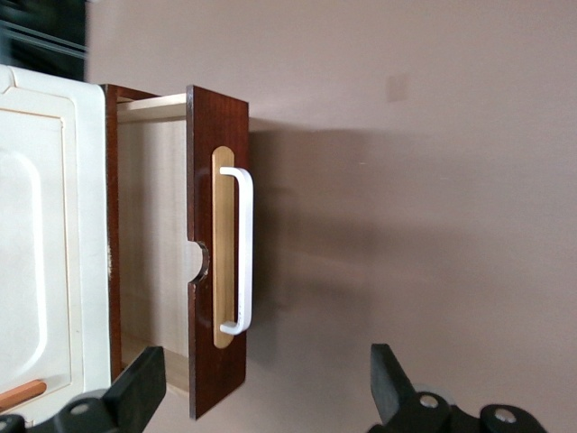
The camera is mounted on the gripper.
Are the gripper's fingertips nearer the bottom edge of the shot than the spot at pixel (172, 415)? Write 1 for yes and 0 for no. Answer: 0.
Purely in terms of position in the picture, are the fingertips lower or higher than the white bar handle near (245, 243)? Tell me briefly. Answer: In the picture, the fingertips appear lower than the white bar handle near (245, 243).
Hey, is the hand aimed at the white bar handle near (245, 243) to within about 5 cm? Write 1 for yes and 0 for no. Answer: 1
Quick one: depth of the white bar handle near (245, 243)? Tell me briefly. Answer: Approximately 34.6 cm.
